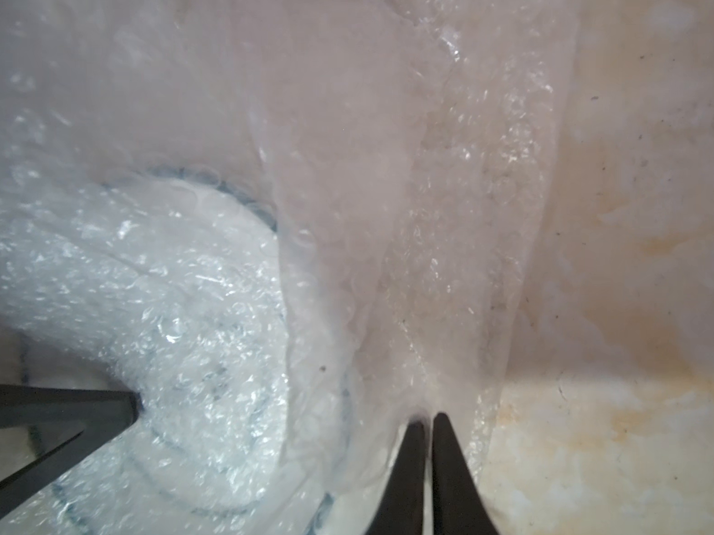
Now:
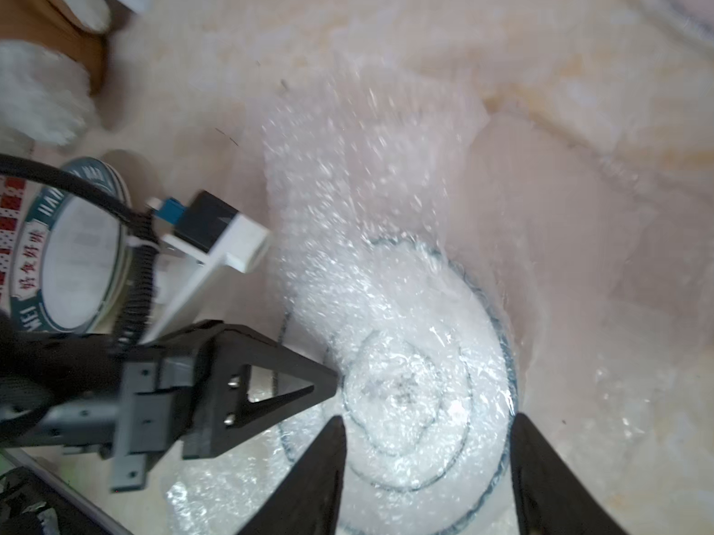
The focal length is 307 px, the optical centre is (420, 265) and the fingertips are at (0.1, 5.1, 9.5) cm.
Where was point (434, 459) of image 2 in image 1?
[275, 453]
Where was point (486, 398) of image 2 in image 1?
[302, 339]
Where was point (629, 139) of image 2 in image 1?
out of view
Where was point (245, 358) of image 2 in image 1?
out of view
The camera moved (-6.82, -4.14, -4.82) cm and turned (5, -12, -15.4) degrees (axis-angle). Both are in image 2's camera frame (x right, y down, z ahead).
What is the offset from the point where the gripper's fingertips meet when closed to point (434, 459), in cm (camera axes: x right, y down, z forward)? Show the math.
In image 1: (275, 453)
Lens distortion: small
Corrected for the turn = (275, 453) rotated by (-5, 12, 15.4) degrees = (297, 436)
Shift in x = 297 - 434 = -137 px
Pixels from centre = 297 - 420 = -123 px
Depth = (focal length * move right - pixels from centre * move ahead) / shift = (307 * (-6.82) - (-123) * (-4.82)) / (-137) = (-2093.74 - 592.86) / (-137) = -2686.6 / (-137) = 19.6 cm
Right of the camera: about 0.9 cm
Down from the camera: about 11.6 cm
Offset = (right, down, depth) - fingertips = (0.9, 11.6, 19.6) - (0.1, 5.1, 9.5) = (0.8, 6.5, 10.1) cm
If I closed now, would that point be between the fingertips? no
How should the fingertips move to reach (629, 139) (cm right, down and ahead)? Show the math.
In image 1: out of view, so can't triangulate
Estimated depth: about 18.6 cm
Right of the camera: about 12.6 cm
Down from the camera: about -7.1 cm
Offset = (right, down, depth) - fingertips = (12.6, -7.1, 18.6) - (0.1, 5.1, 9.5) = (12.5, -12.2, 9.1) cm
If I closed now, would that point be between the fingertips? no
